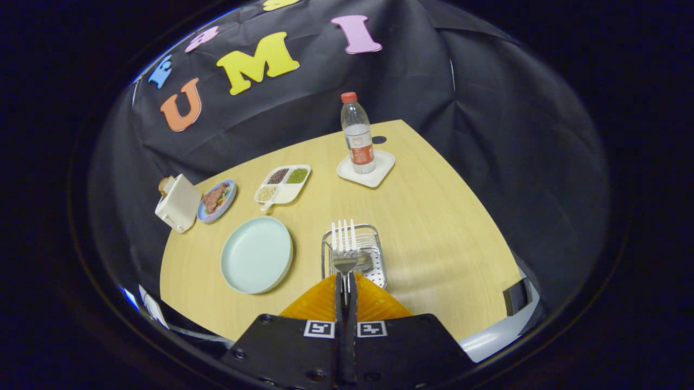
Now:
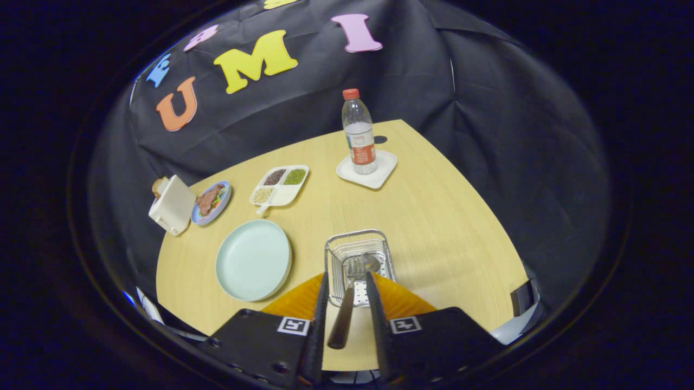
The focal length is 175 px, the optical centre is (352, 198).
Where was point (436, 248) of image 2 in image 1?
[429, 245]
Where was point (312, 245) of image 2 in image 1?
[313, 240]
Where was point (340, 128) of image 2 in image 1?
[340, 129]
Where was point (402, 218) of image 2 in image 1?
[397, 215]
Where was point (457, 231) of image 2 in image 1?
[451, 228]
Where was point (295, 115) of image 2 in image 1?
[298, 116]
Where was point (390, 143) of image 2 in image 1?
[389, 143]
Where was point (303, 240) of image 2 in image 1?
[304, 235]
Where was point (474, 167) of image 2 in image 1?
[474, 167]
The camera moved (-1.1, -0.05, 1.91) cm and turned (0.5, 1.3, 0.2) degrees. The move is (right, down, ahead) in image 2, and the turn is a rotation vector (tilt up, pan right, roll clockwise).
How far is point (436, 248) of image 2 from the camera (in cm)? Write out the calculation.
Same point in image 1: (429, 245)
Lens distortion: too large to triangulate
Estimated depth ≈ 25.6 cm
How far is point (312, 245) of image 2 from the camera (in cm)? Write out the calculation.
Same point in image 1: (313, 240)
Lens distortion: too large to triangulate
Estimated depth ≈ 31.0 cm
